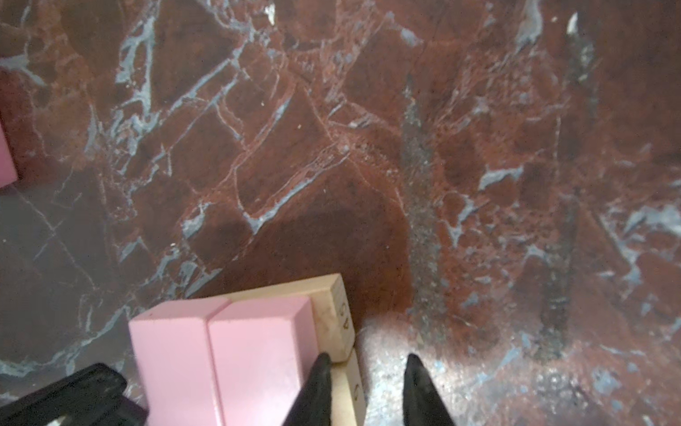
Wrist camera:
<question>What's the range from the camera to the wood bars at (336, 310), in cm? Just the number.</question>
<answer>10.7</answer>
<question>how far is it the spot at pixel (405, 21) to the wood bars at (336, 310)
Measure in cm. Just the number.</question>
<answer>9.6</answer>
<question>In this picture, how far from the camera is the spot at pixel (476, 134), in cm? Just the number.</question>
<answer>9.9</answer>
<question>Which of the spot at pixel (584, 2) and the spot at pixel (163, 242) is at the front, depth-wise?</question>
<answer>spot at pixel (584, 2)</answer>
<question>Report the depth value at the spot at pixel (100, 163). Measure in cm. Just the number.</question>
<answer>14.1</answer>
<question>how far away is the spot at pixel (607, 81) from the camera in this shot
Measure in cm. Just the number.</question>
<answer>8.6</answer>
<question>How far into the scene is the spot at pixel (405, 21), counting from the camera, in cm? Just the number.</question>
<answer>10.0</answer>
